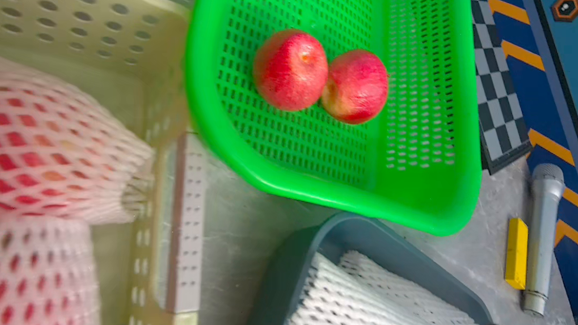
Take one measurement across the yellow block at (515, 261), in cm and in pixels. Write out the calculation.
Physical size ~ 9.3 cm
Opposite edges: (514, 288), (519, 219)
Apparent size = sqrt((519 - 514)**2 + (288 - 219)**2) = 69 px
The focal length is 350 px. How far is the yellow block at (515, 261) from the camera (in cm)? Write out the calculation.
Depth = focal length * physical size / apparent size = 350 * 9.3 / 69 = 47.2 cm
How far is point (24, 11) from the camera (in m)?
0.180
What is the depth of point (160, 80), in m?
0.221
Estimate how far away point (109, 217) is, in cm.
16.6
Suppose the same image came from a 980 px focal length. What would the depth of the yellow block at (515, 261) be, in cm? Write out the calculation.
Depth = focal length * physical size / apparent size = 980 * 9.3 / 69 = 132.1 cm
